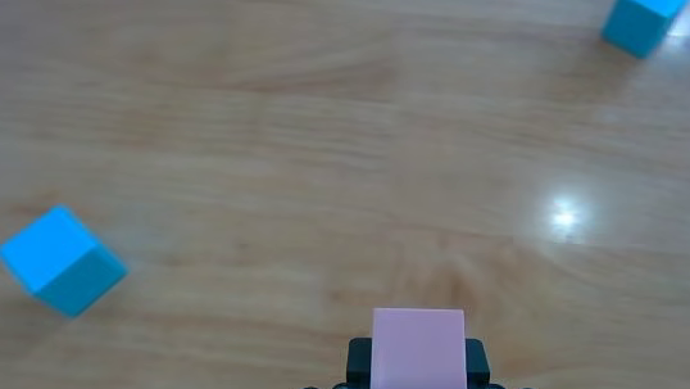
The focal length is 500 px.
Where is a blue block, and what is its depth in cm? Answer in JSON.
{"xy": [58, 261], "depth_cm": 20.7}
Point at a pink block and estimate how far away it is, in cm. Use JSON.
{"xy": [420, 354], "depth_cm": 15.8}
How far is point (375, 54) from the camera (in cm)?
30.2
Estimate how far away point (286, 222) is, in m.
0.249
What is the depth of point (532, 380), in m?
0.212
